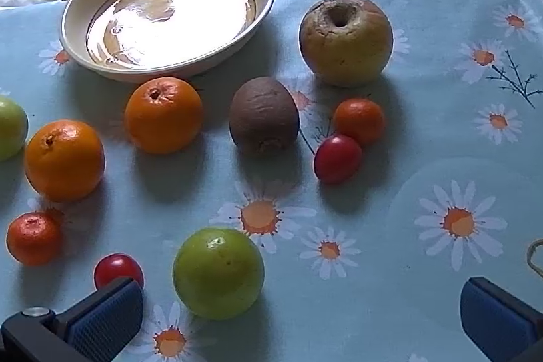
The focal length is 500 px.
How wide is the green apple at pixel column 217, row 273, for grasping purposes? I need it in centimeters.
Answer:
5.2cm
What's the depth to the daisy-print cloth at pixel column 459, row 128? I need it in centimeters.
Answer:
37.0cm
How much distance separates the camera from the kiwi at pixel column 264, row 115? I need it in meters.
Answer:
0.336m
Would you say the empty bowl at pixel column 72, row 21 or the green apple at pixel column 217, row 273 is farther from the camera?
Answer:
the empty bowl
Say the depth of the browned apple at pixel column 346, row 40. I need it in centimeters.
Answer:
34.9cm
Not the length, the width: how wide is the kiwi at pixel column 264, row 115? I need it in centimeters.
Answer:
4.9cm
